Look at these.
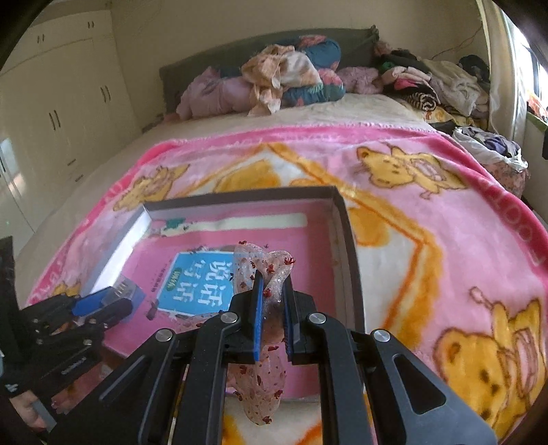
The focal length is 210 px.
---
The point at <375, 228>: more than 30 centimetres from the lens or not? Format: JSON {"value": false}
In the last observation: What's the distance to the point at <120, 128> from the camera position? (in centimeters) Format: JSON {"value_cm": 193.0}
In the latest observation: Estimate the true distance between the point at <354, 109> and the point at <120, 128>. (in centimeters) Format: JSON {"value_cm": 265.7}
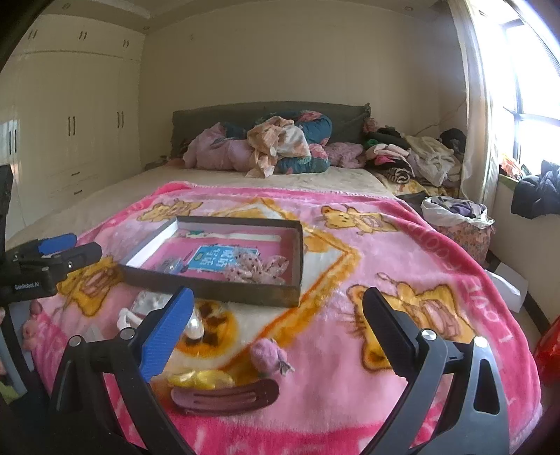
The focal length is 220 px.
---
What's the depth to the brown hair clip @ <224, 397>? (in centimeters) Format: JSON {"value_cm": 15.3}
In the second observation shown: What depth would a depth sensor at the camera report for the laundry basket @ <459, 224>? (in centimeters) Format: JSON {"value_cm": 92.5}
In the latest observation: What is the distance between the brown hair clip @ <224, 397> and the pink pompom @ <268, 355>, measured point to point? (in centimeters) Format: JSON {"value_cm": 6.3}
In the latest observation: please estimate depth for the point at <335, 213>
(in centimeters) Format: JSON {"value_cm": 62.0}
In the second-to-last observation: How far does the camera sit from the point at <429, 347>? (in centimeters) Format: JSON {"value_cm": 11.2}
